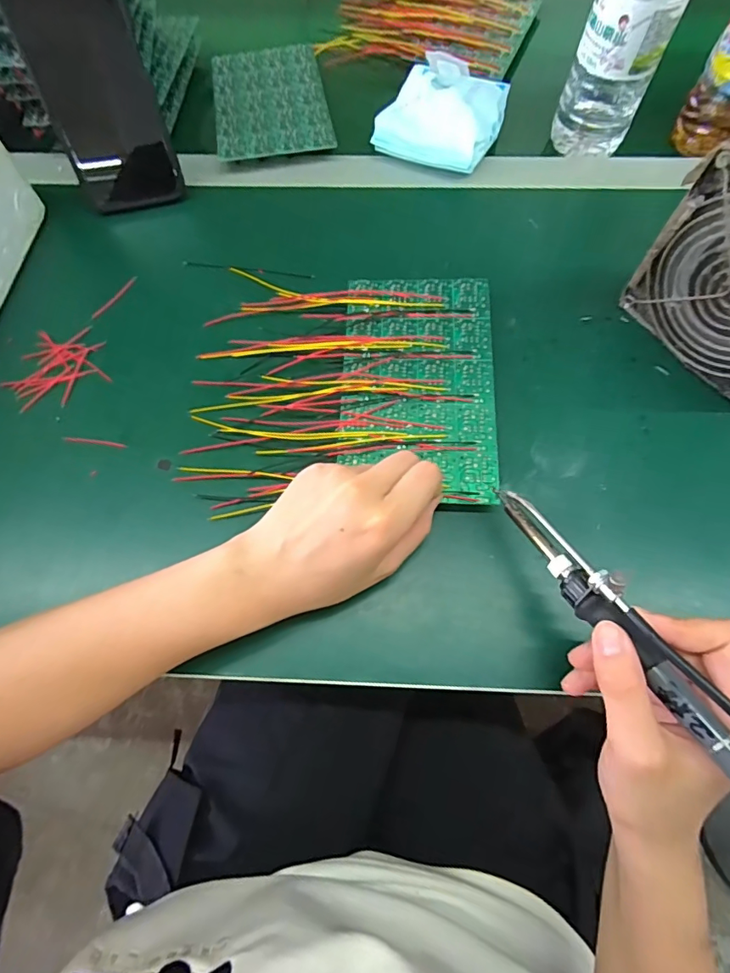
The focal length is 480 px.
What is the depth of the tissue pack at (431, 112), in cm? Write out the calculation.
Edge pixels: (462, 61), (411, 163)
Actual size ≈ 9.7 cm
Apparent size = √((462 − 411)² + (163 − 61)²) = 114 px
Distance = focal length × actual size / apparent size = 480 × 9.7 / 114 = 40.8 cm
